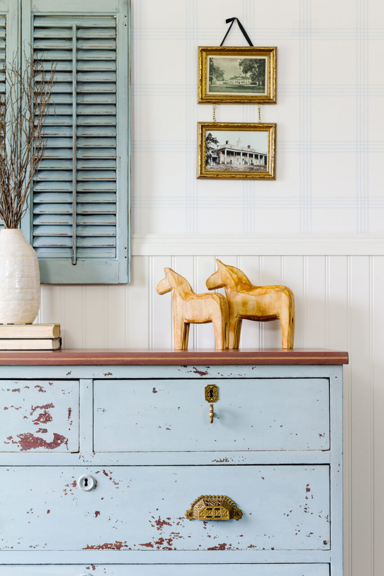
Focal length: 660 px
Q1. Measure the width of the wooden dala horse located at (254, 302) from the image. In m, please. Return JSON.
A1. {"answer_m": 0.142}

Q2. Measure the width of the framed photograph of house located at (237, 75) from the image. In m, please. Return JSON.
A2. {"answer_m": 0.169}

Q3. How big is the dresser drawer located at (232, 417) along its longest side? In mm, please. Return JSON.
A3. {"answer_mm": 417}

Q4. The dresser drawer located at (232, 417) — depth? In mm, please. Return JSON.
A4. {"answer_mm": 1185}

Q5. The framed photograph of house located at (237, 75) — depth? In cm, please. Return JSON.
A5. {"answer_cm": 145.1}

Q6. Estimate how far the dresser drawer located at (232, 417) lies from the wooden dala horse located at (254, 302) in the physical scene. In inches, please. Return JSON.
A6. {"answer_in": 10.2}

